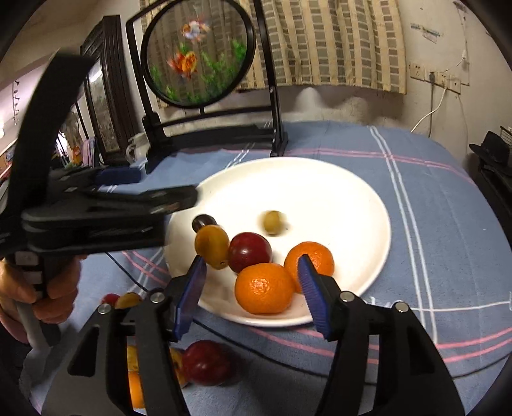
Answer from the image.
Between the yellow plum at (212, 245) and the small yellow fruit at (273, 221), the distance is 0.070 m.
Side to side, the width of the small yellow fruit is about 0.024 m.
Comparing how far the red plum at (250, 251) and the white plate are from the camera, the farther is the white plate.
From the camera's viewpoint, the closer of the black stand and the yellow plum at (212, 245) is the yellow plum.
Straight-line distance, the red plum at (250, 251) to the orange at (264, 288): 0.043 m.
